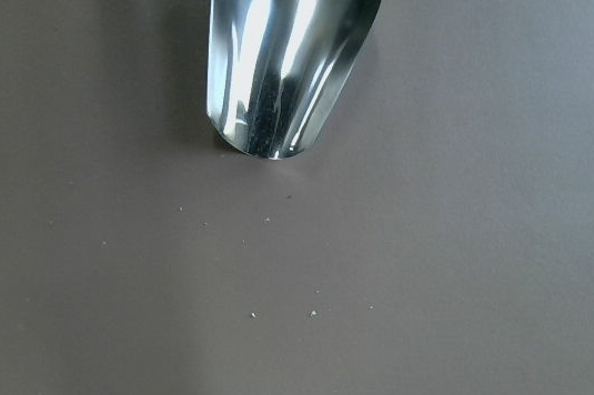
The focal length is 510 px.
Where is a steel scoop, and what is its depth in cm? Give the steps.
Position in the image: (283, 47)
Opposite edges: (207, 71), (347, 76)
Apparent span = √((347 - 207)² + (76 - 71)²) = 140 px
Real span ≈ 8.5 cm
Depth = focal length · real span / apparent span = 510 · 8.5 / 140 = 31.0 cm
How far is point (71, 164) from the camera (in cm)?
32.9
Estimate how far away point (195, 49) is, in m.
0.330
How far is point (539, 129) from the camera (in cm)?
33.7
